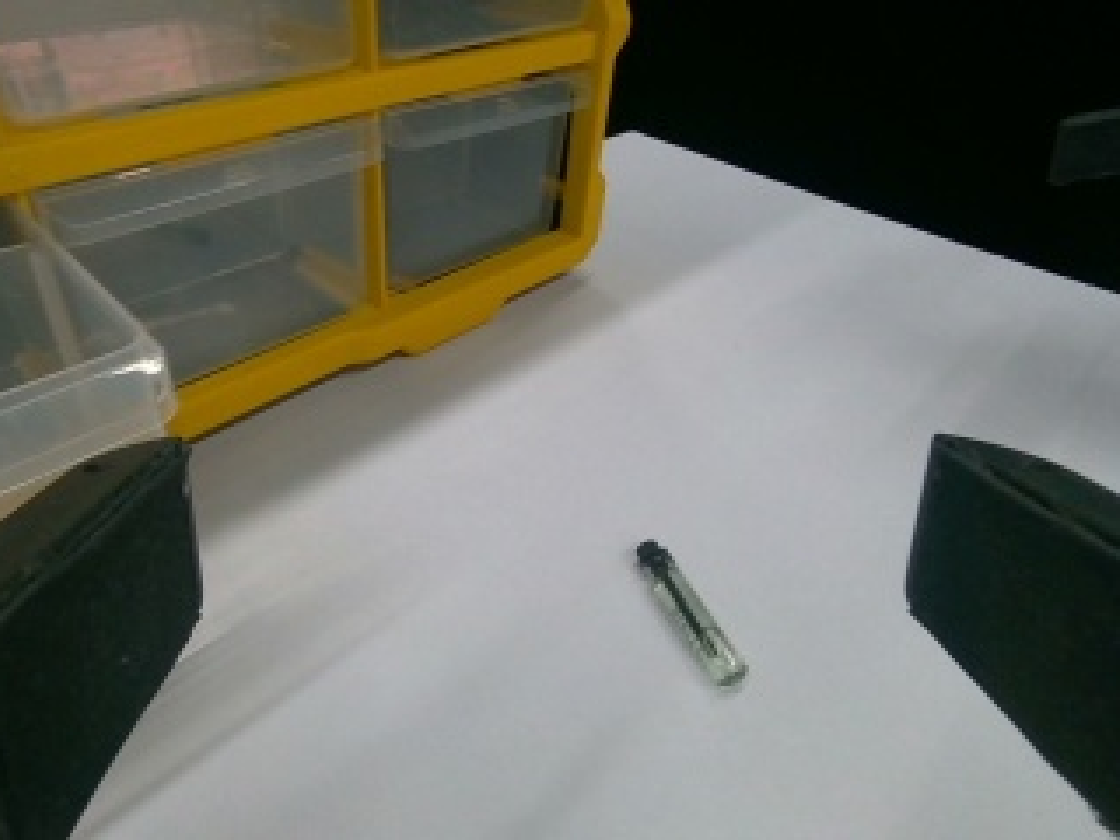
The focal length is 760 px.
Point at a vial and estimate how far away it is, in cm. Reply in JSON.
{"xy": [691, 614], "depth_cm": 23.2}
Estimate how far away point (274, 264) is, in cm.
28.0
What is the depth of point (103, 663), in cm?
7.0
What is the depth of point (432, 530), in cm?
26.1
